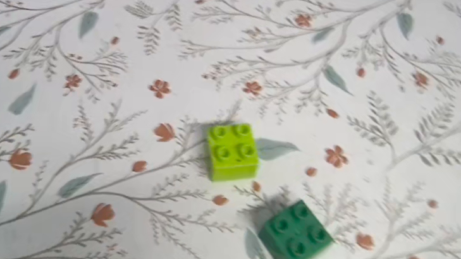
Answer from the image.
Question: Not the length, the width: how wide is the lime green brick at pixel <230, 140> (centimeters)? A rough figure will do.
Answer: 3 centimeters

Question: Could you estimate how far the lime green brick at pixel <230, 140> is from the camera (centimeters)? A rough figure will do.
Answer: 29 centimeters

